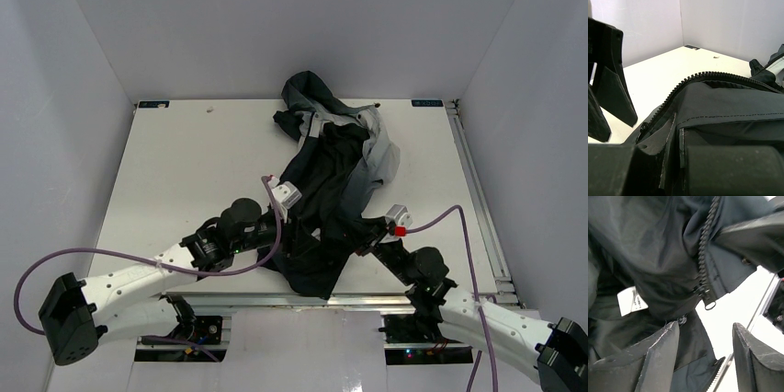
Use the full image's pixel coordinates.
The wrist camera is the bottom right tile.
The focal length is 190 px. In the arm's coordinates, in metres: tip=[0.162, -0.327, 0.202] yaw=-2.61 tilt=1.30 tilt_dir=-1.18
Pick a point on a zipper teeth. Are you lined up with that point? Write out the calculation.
Zipper teeth: at (705, 238)
Spot straight below the gripper: (658, 354)
Error right in the image ≈ -0.012 m (measured parallel to the ground, though from here the point appears right of the landing spot)
Error up in the image ≈ 0.061 m
Image right, in the arm's axes = (cos(yaw), sin(yaw)) = (cos(-2.61), sin(-2.61)) = (-0.862, -0.507)
Image up, in the arm's axes = (-sin(yaw), cos(yaw)) = (0.507, -0.862)
Move = error right × image right + error up × image up = -0.012 × (-0.862, -0.507) + 0.061 × (0.507, -0.862) = (0.041, -0.046) m
New position = tip + move = (0.162, -0.327) + (0.041, -0.046) = (0.203, -0.373) m
Length of the move = √(0.041² + (-0.046)²) = 0.062 m
Lined up (within 0.02 m)? 0.062 ≥ 0.02, so no
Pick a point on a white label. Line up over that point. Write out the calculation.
White label: at (631, 299)
Spot straight below the gripper: (658, 354)
Error right in the image ≈ -0.052 m
Error up in the image ≈ 0.069 m
Image right, in the arm's axes = (cos(yaw), sin(yaw)) = (cos(-2.61), sin(-2.61)) = (-0.862, -0.507)
Image up, in the arm's axes = (-sin(yaw), cos(yaw)) = (0.507, -0.862)
Move = error right × image right + error up × image up = -0.052 × (-0.862, -0.507) + 0.069 × (0.507, -0.862) = (0.080, -0.033) m
New position = tip + move = (0.162, -0.327) + (0.080, -0.033) = (0.242, -0.360) m
Length of the move = √(0.080² + (-0.033)²) = 0.087 m
Lined up to begin with (within 0.02 m)? 0.087 ≥ 0.02, so no
